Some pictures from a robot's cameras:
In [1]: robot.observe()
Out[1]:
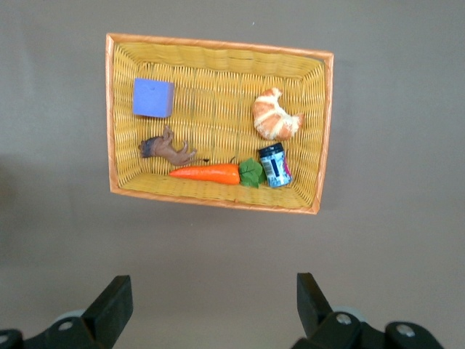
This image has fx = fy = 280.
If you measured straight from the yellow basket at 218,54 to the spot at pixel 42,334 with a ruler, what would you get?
~477 mm
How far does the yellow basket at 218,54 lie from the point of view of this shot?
The depth is 493 mm.
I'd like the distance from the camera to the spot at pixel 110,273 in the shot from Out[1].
It's 621 mm away.
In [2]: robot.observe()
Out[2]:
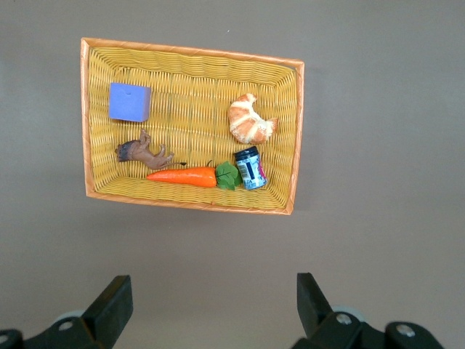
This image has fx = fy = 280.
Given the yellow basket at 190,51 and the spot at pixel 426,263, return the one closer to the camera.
The yellow basket at 190,51 is the nearer one.
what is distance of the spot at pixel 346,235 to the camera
Looks like 612 mm.
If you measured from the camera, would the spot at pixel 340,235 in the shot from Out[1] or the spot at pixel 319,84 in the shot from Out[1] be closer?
Closer: the spot at pixel 319,84 in the shot from Out[1]
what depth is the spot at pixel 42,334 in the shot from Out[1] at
The camera is 102 mm from the spot at pixel 42,334 in the shot from Out[1].
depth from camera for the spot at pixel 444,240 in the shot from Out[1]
Somewhere near 575 mm.
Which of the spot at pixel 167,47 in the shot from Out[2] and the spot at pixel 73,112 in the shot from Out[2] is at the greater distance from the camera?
The spot at pixel 73,112 in the shot from Out[2] is the farther one.
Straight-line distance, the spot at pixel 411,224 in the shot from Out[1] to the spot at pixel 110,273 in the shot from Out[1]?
Estimated: 651 mm.
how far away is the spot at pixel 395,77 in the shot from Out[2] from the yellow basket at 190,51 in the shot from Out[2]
About 410 mm.
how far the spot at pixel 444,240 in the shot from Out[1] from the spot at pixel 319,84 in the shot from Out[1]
Approximately 417 mm.
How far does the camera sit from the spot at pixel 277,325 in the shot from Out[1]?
Close to 623 mm.
